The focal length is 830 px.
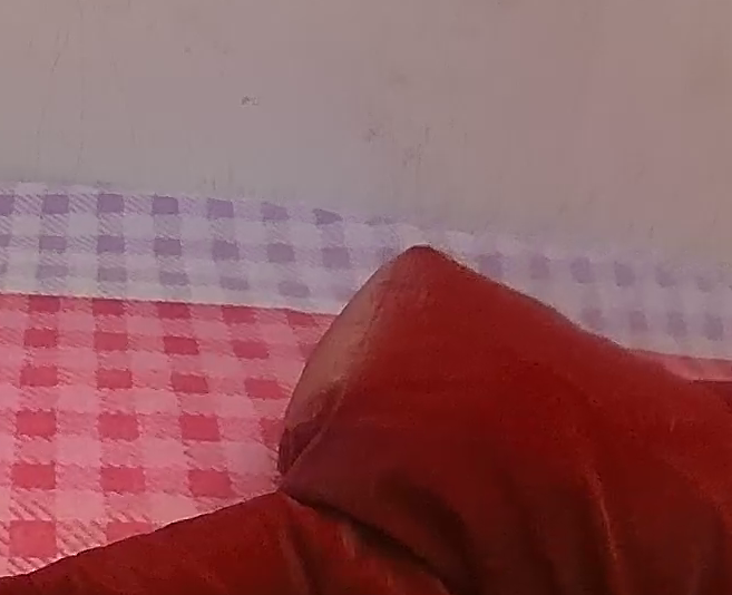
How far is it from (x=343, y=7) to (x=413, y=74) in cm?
4.6

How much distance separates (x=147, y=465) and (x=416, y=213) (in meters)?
0.227

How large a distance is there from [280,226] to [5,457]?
198mm

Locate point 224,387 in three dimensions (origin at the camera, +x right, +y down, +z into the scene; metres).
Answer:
(-0.048, 0.030, 0.277)

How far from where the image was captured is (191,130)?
381mm

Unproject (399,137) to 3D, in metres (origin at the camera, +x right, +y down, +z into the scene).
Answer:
(0.018, -0.078, 0.401)

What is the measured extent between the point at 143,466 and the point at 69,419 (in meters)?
0.031

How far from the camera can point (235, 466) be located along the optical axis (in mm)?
242

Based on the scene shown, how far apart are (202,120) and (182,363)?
0.143 m

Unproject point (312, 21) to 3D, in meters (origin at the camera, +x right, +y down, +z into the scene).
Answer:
(-0.020, -0.128, 0.369)

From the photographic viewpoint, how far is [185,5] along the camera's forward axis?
13.96 inches

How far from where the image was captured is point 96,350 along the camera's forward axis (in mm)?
279

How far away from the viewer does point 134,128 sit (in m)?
0.375

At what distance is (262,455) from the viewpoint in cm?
25.0

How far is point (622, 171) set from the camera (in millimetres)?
429

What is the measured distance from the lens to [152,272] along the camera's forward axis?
33.6 centimetres

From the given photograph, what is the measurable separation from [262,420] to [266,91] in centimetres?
17.8

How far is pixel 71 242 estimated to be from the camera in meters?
0.343
